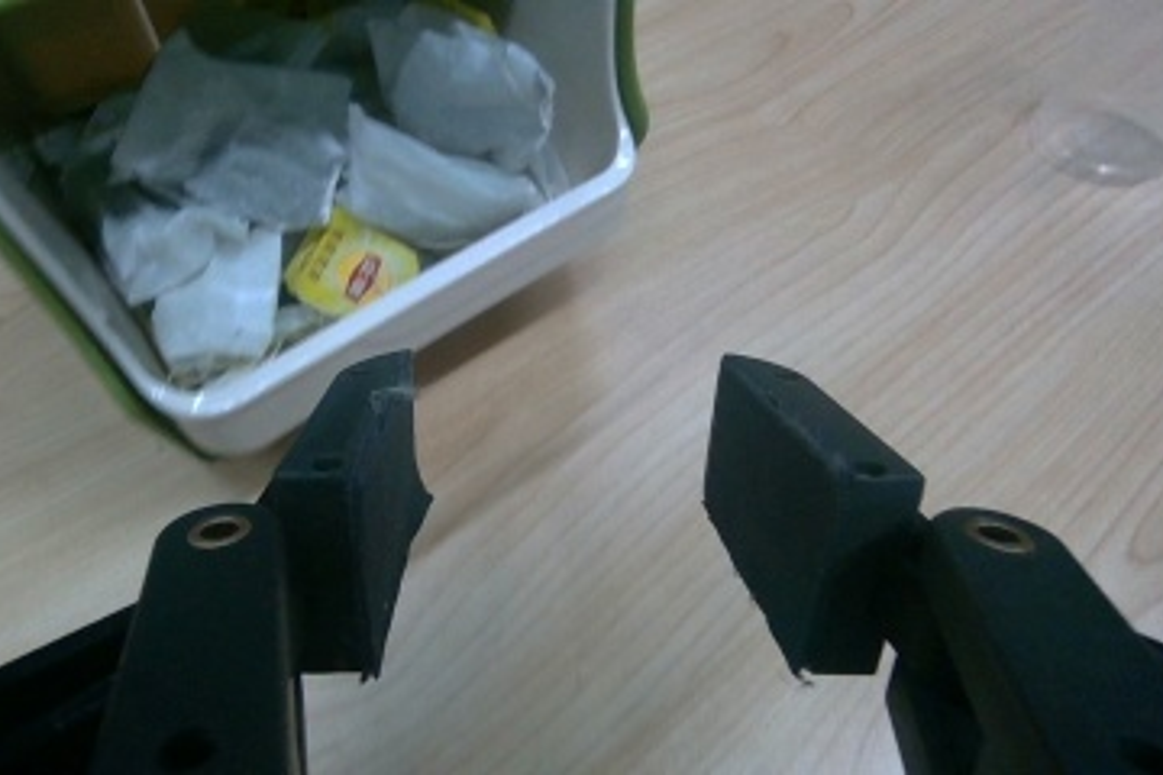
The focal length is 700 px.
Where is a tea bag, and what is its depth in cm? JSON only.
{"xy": [437, 198], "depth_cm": 18.8}
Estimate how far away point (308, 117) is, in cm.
18.8
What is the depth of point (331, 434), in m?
0.084
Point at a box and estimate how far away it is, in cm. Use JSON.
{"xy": [40, 50], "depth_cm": 20.5}
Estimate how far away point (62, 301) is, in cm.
12.7
